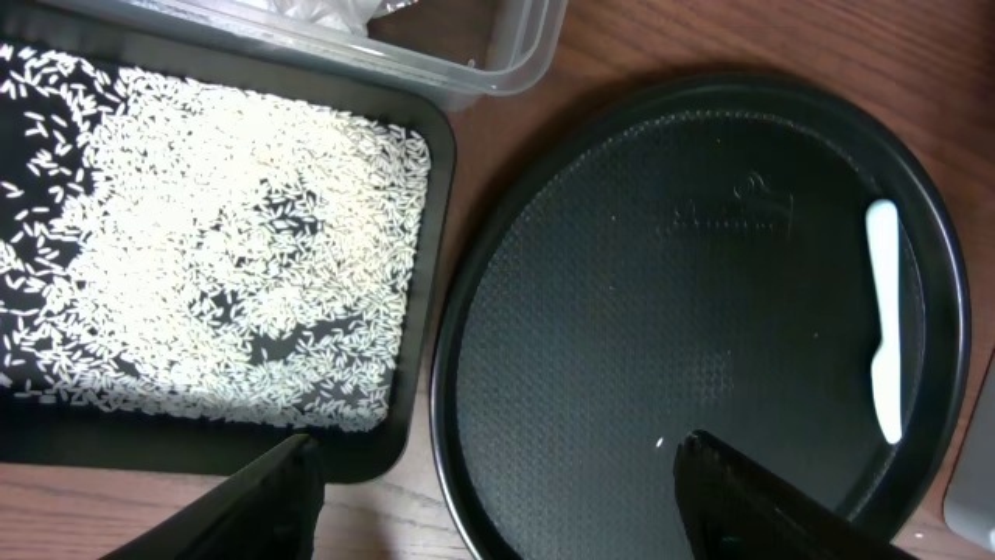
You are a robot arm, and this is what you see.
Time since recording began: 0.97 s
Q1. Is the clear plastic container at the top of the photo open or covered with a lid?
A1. Open

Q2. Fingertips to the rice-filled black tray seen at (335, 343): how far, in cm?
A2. 19.4 cm

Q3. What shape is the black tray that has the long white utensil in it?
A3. Round

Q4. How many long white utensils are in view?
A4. One

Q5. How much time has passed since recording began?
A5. 0.97 s

